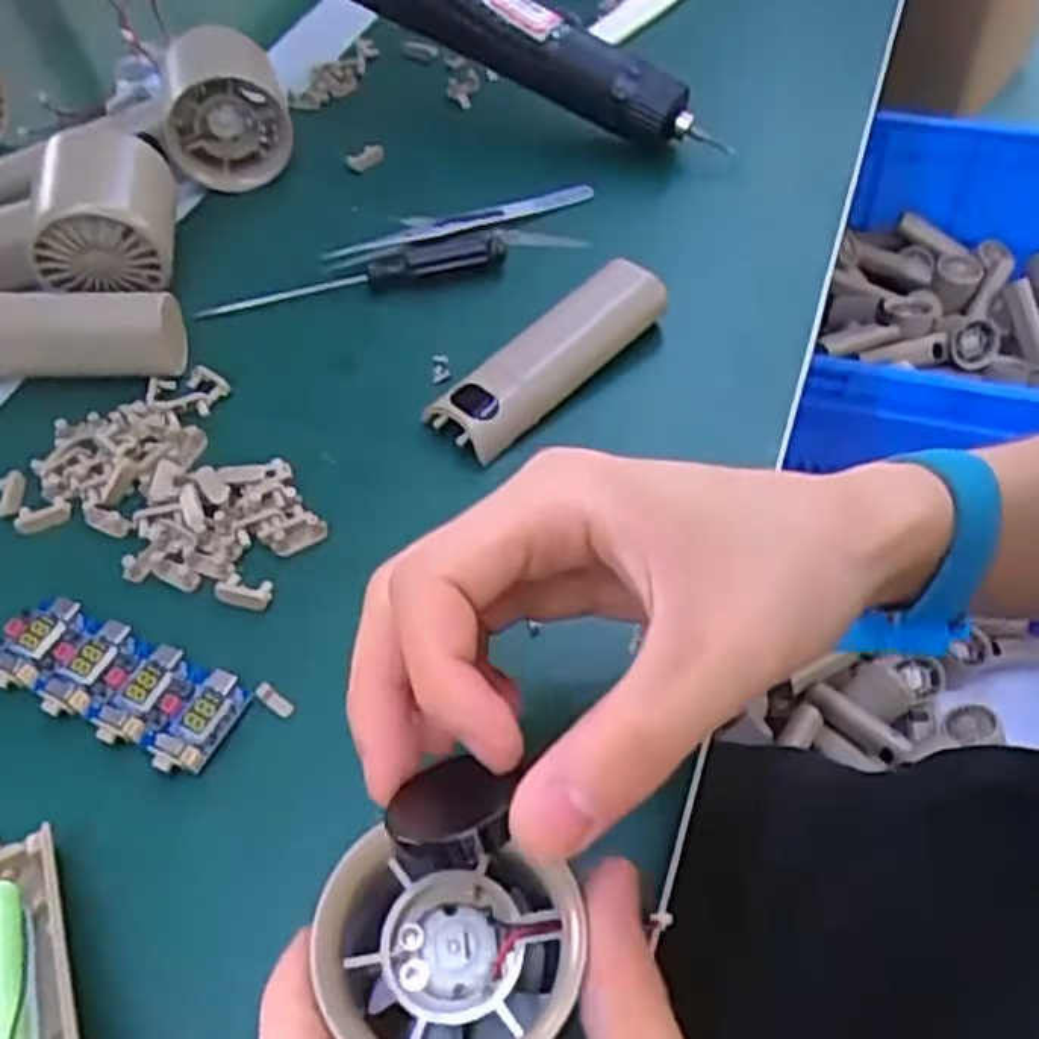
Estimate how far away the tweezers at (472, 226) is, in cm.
44.0
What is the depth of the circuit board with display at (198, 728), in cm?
28.4
